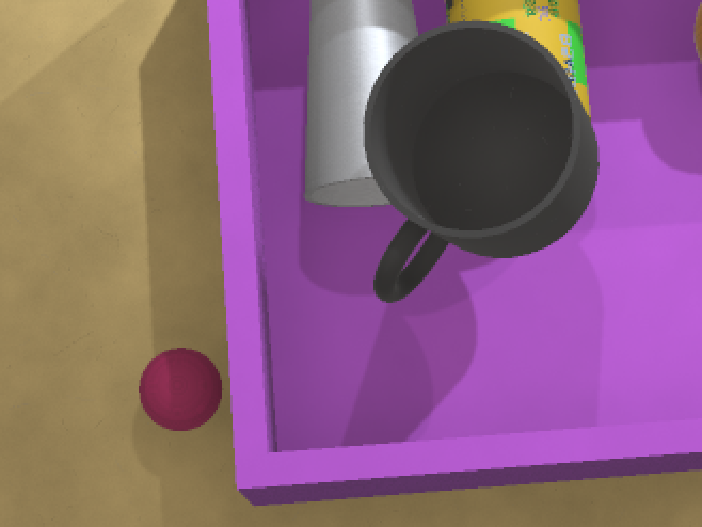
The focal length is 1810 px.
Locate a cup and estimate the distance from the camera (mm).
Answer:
(344, 77), 861 mm

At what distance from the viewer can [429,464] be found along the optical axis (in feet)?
2.38

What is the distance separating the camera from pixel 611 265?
91.0 cm

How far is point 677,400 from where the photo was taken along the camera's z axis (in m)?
0.90

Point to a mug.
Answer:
(476, 148)

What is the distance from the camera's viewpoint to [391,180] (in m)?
0.77

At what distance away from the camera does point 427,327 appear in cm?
90.4

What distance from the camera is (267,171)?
0.92 meters

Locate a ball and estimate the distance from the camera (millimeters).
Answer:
(180, 389), 860 millimeters

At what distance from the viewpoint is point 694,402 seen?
0.90 m
